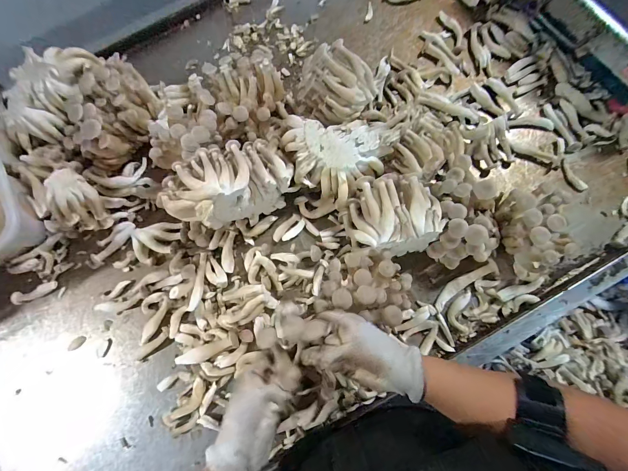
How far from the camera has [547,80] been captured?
23.76 inches

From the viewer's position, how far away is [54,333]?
1.769ft

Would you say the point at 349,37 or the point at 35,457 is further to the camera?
the point at 349,37

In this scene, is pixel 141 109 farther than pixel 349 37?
No

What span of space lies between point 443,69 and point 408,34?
0.117m

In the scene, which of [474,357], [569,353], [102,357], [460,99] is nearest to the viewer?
[474,357]

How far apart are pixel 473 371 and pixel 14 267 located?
76.2 cm

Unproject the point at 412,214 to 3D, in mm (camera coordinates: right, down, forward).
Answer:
(144, -31, 447)

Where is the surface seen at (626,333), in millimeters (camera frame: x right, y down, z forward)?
(774, 244, 755)

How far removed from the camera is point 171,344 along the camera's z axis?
507mm

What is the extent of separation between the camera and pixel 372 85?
1.750ft

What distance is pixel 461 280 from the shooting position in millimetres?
501

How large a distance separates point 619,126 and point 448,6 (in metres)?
0.411

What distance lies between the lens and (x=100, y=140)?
0.504m

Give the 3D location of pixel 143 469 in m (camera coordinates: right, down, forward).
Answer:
(-0.271, 0.371, 0.483)

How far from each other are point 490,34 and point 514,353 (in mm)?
707

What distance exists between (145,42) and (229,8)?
0.200 metres

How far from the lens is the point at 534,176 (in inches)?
21.98

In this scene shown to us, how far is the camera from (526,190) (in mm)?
553

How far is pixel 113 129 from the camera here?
535 millimetres

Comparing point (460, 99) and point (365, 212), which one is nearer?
point (365, 212)

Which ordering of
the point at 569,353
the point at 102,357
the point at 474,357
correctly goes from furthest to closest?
the point at 569,353, the point at 102,357, the point at 474,357

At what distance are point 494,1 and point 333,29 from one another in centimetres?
33.7
